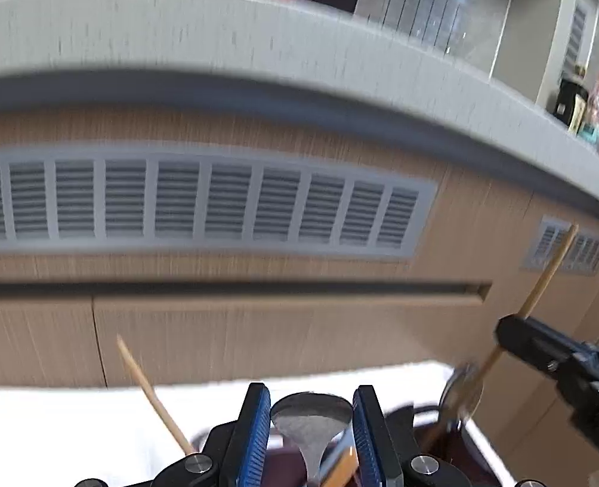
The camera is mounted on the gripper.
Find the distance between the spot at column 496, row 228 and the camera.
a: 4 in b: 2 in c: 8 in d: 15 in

d

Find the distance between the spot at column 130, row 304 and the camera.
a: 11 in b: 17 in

a

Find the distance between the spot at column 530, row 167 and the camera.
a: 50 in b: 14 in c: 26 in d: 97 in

b

